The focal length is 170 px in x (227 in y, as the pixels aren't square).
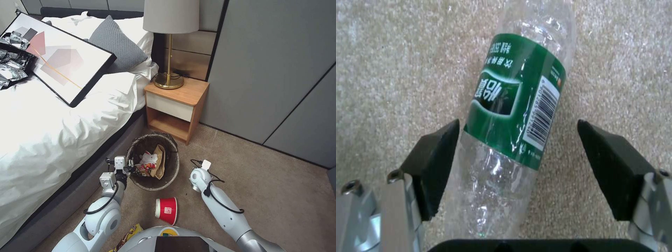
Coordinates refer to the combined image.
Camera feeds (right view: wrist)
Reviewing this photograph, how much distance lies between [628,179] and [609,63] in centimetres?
15.6

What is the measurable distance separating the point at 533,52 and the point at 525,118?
0.038 meters

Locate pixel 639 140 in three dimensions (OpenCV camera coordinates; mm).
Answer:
(154, 13, 193)

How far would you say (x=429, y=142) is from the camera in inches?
3.95

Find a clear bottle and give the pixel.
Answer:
(511, 122)

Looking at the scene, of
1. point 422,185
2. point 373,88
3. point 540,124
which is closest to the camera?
point 422,185

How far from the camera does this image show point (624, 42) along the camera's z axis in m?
0.207

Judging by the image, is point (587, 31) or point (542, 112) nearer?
point (542, 112)

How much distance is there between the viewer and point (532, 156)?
134 millimetres

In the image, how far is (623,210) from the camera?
0.297 ft

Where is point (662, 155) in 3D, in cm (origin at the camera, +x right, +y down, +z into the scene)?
(18.0, 2.5, 19.2)

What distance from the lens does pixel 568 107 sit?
19.7 centimetres

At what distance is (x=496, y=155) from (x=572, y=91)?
0.123 metres

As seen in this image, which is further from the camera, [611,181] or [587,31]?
[587,31]

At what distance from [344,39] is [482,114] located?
0.601 feet

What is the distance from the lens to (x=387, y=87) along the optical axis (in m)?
0.183

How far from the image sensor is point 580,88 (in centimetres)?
20.0

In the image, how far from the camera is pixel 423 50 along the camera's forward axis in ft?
0.637
